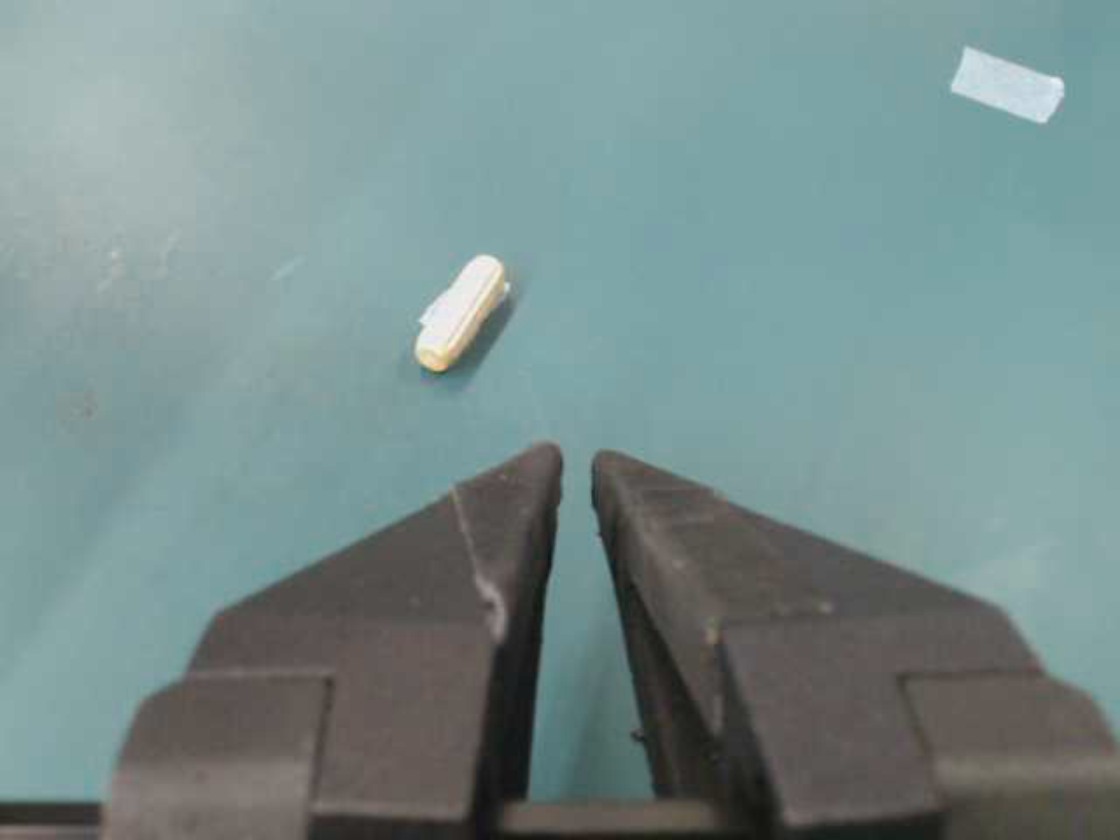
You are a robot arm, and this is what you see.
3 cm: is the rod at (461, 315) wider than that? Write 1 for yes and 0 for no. 0
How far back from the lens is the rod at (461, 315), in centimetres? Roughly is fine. 21 cm
